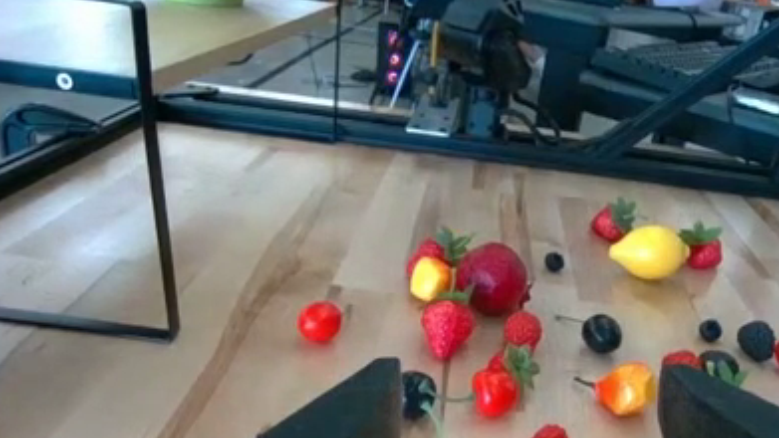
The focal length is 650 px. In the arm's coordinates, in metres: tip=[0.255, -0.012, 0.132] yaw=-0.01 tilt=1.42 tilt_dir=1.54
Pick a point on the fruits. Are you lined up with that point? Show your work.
Fruits: at (489, 389)
Going straight down, the gripper lands: below the picture
Offset right in the picture ≈ 0.016 m
Offset up in the picture ≈ 0.193 m
Picture right, in the arm's axes = (cos(yaw), sin(yaw)) = (cos(-0.01), sin(-0.01)) = (1.000, -0.010)
Picture up, in the arm's axes = (-sin(yaw), cos(yaw)) = (0.010, 1.000)
Move = offset right * picture right + offset up * picture up = 0.016 * (1.000, -0.010) + 0.193 * (0.010, 1.000) = (0.018, 0.193) m
Target = tip + move = (0.255, -0.012) + (0.018, 0.193) = (0.273, 0.181) m
Distance to move = sqrt(0.018^2 + 0.193^2) = 0.194 m
Lined up (within 0.02 m)? 0.194 >= 0.02, so no
